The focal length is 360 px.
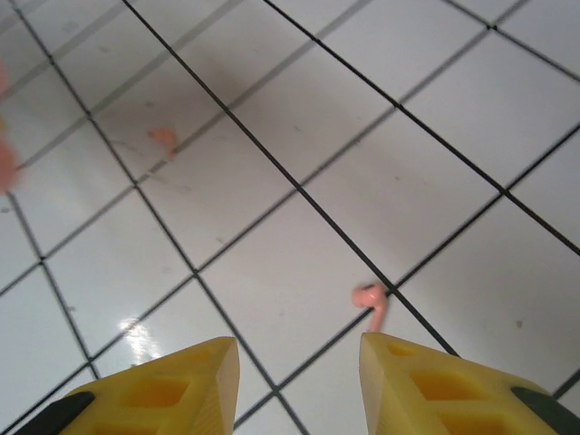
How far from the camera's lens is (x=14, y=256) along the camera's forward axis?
305 mm

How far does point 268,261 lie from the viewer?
257 millimetres

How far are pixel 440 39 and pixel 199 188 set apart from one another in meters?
0.23

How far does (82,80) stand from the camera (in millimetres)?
357

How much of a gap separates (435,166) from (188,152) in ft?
0.65

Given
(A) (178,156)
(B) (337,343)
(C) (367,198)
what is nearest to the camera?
(B) (337,343)

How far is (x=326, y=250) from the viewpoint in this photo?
0.25m

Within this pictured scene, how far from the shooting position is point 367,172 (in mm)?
264

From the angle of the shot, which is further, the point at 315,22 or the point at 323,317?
the point at 315,22

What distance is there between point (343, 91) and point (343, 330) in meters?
0.18

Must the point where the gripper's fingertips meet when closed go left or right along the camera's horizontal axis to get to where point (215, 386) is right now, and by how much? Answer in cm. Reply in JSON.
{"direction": "left", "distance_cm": 1.7}

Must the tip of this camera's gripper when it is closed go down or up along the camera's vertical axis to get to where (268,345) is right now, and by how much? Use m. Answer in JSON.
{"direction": "down", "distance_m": 0.049}

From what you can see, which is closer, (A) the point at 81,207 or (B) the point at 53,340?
(B) the point at 53,340

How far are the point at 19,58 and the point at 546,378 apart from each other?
54.9cm

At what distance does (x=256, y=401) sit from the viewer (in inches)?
9.02

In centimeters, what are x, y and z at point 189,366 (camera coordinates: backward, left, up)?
(-7.3, 2.0, -3.0)

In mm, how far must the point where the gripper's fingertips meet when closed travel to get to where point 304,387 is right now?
151

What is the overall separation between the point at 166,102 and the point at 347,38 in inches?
6.72

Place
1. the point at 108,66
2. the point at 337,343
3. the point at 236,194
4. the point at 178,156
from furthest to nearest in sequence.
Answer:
the point at 108,66 > the point at 178,156 > the point at 236,194 > the point at 337,343

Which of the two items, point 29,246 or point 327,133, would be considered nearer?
point 327,133

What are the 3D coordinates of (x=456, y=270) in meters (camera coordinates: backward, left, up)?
(-0.230, -0.107, -0.032)

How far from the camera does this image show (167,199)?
0.956ft

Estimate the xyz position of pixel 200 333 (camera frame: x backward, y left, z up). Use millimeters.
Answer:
(-251, 62, -79)

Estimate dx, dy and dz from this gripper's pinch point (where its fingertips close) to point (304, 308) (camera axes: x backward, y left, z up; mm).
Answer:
(-148, -8, -24)

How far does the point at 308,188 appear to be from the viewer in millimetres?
269

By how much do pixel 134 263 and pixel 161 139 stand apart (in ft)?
0.36

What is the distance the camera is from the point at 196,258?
10.61 inches
